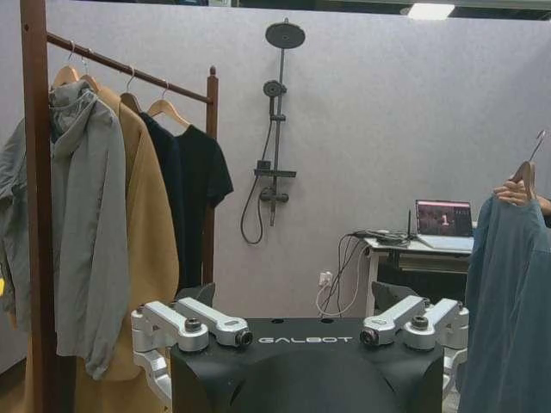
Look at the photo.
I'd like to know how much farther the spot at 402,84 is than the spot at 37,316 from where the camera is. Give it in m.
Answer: 1.40 metres
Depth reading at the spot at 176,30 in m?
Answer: 2.28 metres
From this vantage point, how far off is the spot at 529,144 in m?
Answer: 2.20 metres
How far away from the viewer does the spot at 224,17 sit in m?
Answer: 2.26 metres
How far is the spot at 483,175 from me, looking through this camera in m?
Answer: 2.30 metres
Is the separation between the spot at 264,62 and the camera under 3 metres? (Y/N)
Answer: Y
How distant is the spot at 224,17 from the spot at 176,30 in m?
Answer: 0.33 metres
